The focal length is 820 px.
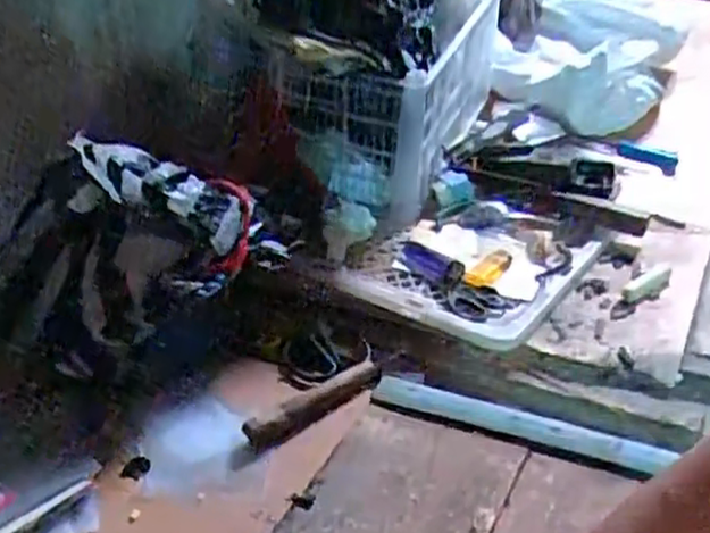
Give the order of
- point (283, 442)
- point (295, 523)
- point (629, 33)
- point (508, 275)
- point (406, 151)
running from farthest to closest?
1. point (629, 33)
2. point (406, 151)
3. point (508, 275)
4. point (283, 442)
5. point (295, 523)

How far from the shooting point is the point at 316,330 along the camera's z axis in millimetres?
842

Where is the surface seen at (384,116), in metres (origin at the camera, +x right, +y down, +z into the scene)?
(0.035, -0.177, 0.968)

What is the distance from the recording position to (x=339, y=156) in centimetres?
100.2

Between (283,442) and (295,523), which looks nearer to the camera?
(295,523)

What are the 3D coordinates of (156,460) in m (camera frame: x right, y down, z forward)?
(-0.177, 0.173, 0.726)

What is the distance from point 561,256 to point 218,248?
42.2cm

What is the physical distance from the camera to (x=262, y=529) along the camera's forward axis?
661 millimetres

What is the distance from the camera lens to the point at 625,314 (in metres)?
0.880

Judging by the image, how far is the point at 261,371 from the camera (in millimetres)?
831

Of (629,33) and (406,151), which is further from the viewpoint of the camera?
(629,33)

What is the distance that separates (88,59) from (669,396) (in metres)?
0.781

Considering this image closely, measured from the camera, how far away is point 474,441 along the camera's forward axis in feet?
2.210

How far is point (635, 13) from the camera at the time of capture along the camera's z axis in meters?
1.381

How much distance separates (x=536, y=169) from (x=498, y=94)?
0.767 feet

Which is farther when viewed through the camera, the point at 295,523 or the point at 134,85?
the point at 134,85

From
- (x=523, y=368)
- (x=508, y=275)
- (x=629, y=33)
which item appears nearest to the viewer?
(x=523, y=368)

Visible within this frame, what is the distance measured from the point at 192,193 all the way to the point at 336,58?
0.815ft

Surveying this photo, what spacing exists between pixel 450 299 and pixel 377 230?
168mm

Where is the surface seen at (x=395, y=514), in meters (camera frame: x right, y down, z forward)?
(0.032, 0.191, 0.624)

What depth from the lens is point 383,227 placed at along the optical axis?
1015 millimetres

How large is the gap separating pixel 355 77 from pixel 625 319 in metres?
0.400

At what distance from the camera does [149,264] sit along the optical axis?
0.782 meters
